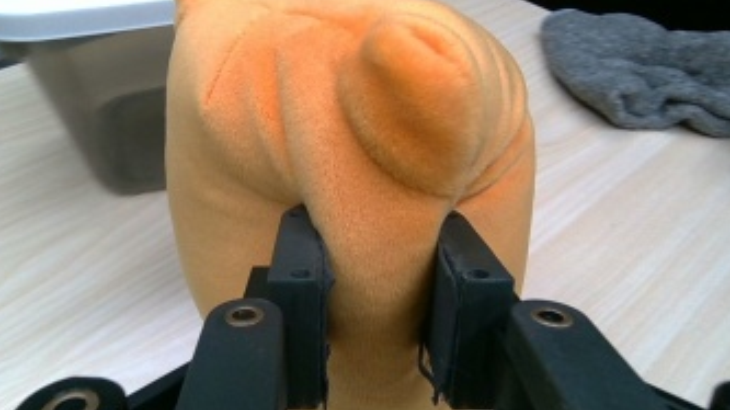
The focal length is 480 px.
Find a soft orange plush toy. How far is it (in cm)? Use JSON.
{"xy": [347, 93], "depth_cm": 8.2}
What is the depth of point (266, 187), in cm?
9.9
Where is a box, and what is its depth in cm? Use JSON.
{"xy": [69, 14], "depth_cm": 21.0}
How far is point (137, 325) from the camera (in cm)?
25.3
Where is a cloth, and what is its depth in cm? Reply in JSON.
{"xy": [658, 77], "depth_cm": 37.0}
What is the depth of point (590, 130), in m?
0.370
